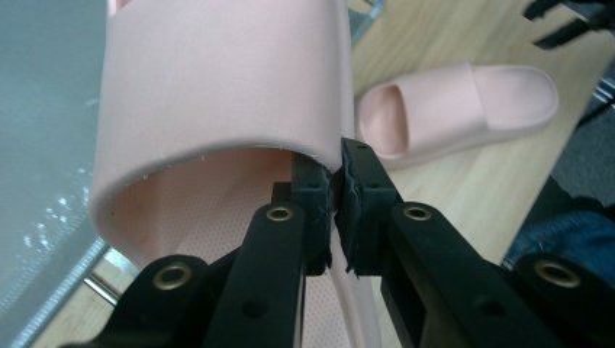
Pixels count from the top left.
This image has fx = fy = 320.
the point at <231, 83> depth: 98 mm
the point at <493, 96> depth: 368 mm
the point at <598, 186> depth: 1027 mm
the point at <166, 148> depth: 95 mm
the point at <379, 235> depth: 87 mm
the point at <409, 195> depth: 369 mm
